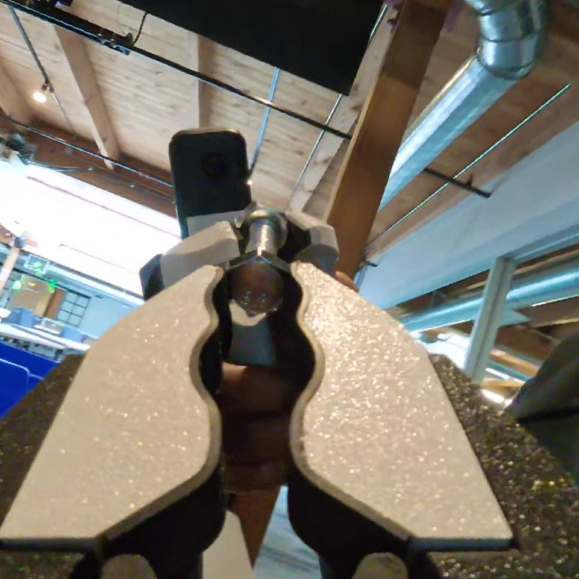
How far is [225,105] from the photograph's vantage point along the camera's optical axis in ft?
15.074

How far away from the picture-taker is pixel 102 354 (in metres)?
0.092

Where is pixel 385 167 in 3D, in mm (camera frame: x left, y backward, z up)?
(-381, -2020, 485)

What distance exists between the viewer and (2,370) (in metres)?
0.385

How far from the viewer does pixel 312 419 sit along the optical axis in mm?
81

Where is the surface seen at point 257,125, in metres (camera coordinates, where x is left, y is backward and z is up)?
(0.318, -4.634, 1.518)

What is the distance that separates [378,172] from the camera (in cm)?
200.8

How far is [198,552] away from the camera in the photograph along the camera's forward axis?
0.074 metres

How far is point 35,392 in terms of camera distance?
0.082m

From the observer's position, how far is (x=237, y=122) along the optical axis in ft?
15.468

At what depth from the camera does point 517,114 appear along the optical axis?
3.584m

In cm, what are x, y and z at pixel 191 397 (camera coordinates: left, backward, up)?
(1.7, -8.3, -1.9)
